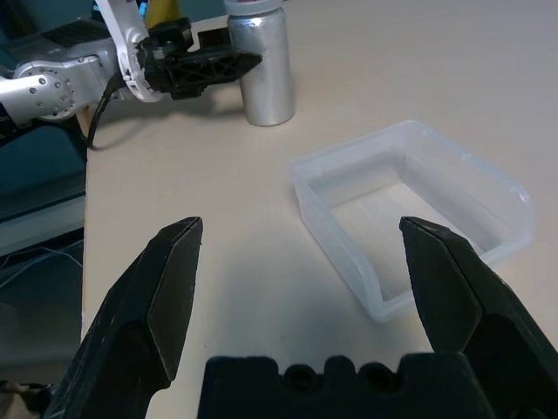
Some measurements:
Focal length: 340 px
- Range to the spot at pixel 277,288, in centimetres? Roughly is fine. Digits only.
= 20
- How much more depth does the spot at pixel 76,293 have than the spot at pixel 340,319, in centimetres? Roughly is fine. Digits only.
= 106
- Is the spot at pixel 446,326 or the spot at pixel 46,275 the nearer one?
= spot at pixel 446,326
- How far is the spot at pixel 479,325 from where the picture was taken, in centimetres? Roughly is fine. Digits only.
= 8
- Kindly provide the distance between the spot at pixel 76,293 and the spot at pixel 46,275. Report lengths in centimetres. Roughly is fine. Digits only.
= 19
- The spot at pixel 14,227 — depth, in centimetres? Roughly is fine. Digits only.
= 150
